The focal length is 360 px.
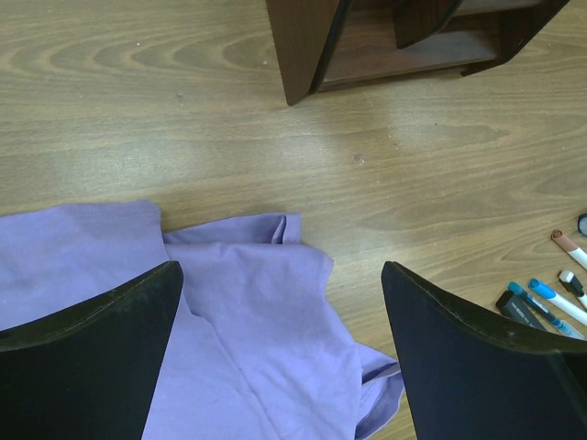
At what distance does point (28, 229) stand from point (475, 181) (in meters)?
0.377

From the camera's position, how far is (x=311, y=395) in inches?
11.70

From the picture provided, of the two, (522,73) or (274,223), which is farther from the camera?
(522,73)

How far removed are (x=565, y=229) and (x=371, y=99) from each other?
0.939 ft

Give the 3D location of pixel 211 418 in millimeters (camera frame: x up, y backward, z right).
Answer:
(-150, -276, -65)

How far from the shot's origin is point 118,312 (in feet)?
0.323

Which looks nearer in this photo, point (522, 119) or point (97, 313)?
point (97, 313)

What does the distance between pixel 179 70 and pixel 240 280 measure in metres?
0.159

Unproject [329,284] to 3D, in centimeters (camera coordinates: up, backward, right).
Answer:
(-5.2, -31.3, 2.9)

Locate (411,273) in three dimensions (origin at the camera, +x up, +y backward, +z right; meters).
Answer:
(-0.017, -0.126, 0.041)

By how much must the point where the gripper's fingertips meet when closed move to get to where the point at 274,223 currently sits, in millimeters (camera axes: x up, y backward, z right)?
(20, -125, -10)

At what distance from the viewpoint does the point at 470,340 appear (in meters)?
0.075

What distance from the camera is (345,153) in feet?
1.006

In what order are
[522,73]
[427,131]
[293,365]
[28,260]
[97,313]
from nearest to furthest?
[97,313]
[28,260]
[293,365]
[427,131]
[522,73]

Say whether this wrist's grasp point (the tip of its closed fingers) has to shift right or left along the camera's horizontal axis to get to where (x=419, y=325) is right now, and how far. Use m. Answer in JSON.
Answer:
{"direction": "right", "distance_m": 0.043}

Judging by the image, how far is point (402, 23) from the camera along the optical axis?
0.822 feet

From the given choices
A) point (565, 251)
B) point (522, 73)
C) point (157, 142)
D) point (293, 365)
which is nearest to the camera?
point (157, 142)

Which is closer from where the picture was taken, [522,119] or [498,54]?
[498,54]

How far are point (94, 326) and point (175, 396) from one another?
0.211 m

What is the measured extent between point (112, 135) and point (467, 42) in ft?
0.915

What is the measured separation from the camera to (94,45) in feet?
0.783

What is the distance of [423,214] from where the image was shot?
0.339 m

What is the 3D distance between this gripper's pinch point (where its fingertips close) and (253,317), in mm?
141

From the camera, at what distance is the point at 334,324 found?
275 mm

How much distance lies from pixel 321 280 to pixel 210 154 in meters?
0.124

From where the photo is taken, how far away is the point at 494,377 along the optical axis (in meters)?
0.066

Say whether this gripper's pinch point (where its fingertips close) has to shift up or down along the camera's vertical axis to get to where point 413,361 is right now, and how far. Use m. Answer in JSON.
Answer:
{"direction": "down", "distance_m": 0.025}
